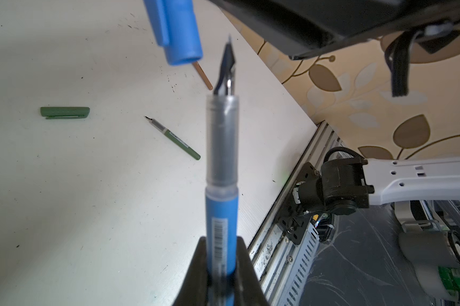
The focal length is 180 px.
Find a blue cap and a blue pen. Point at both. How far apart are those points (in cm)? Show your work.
Blue cap: pixel (169, 4), depth: about 5.7 cm
Blue pen: pixel (222, 102), depth: about 5.3 cm
Offset across the image: about 3.5 cm
Depth offset = 5.7 - 5.3 = 0.4 cm
Straight-line distance = sqrt(offset across the image^2 + depth offset^2) = sqrt(3.5^2 + 0.4^2) = 3.5 cm
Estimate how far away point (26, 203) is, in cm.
22.5
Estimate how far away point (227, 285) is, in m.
0.070
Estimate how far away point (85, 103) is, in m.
0.298
